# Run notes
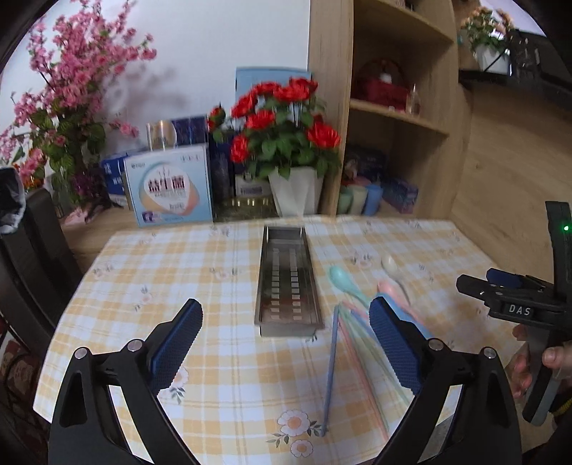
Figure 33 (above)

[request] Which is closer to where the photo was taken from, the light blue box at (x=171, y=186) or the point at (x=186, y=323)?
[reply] the point at (x=186, y=323)
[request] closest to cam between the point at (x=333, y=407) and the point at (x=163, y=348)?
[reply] the point at (x=163, y=348)
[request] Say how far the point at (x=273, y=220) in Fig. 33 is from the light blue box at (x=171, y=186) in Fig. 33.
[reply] 32.8 centimeters
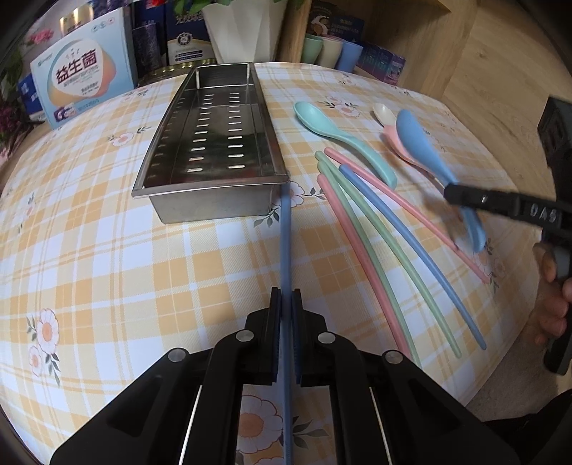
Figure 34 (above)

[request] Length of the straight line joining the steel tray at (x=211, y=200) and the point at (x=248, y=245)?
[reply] 3.8 centimeters
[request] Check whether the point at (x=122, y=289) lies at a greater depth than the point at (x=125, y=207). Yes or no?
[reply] no
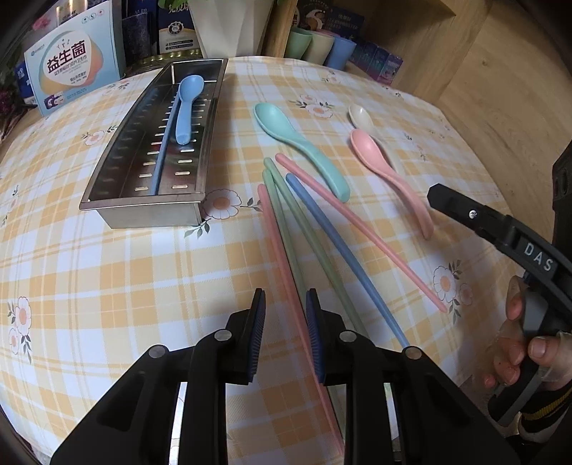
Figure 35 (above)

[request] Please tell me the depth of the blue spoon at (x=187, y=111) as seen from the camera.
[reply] 19.1 centimeters
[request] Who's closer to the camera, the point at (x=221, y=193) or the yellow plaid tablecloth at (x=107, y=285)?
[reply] the yellow plaid tablecloth at (x=107, y=285)
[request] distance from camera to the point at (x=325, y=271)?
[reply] 16.1 centimeters
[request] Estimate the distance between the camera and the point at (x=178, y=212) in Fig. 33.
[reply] 63.4 centimeters
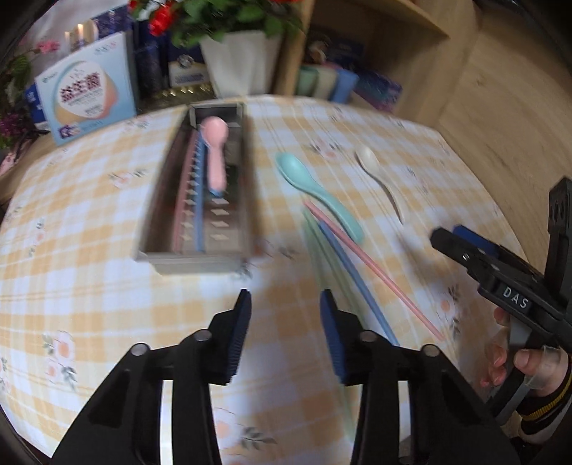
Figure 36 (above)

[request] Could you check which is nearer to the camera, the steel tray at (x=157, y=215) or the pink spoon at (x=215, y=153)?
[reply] the steel tray
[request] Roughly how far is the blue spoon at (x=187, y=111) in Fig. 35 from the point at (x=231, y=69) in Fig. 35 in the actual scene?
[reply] 19.1 centimeters
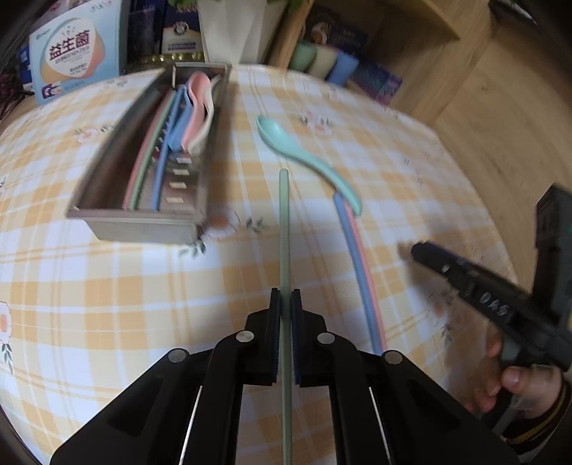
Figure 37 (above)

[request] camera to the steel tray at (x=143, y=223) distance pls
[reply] 11.0 centimeters
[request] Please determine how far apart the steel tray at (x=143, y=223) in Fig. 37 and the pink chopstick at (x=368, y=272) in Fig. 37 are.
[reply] 17.1 centimeters
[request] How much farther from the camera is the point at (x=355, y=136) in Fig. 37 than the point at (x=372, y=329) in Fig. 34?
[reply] 17.4 centimeters
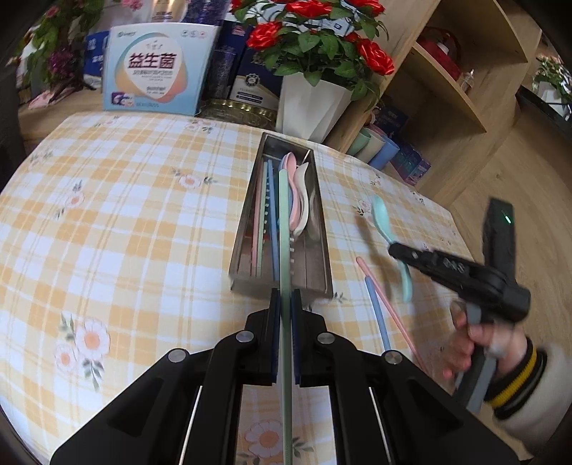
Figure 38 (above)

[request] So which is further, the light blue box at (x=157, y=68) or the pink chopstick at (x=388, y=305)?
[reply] the light blue box
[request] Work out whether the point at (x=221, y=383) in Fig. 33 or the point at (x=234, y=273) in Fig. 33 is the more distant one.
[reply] the point at (x=234, y=273) in Fig. 33
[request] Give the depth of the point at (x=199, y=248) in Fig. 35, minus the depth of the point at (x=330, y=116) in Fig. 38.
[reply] -26.9 centimeters
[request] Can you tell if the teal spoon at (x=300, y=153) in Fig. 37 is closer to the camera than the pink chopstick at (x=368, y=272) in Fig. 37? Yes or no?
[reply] no
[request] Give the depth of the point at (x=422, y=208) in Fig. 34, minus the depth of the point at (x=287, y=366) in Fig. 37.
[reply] 8.3 centimeters
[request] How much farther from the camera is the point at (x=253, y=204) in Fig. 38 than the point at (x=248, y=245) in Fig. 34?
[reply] 13.7 centimeters
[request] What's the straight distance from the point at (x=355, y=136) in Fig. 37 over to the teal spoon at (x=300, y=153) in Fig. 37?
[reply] 14.4 centimeters
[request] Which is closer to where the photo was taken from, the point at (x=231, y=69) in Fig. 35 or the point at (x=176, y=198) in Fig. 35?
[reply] the point at (x=176, y=198) in Fig. 35
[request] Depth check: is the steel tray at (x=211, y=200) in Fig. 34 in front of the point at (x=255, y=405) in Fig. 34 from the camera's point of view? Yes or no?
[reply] no
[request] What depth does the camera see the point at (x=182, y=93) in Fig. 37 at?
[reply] 23.0 centimeters
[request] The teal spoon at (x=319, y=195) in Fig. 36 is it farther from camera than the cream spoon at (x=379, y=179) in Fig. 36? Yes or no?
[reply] no
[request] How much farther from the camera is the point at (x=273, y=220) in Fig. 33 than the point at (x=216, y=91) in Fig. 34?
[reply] 34.7 centimeters
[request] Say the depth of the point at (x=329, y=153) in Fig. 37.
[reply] 24.8 centimeters
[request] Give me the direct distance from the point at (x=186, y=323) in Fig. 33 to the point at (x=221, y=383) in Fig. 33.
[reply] 22.1 centimeters
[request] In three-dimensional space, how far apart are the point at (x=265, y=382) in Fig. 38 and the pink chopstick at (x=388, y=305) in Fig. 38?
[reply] 25.2 centimeters
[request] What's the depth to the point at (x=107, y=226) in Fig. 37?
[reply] 10.6 centimeters
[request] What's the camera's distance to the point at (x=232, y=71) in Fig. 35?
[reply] 29.3 centimeters
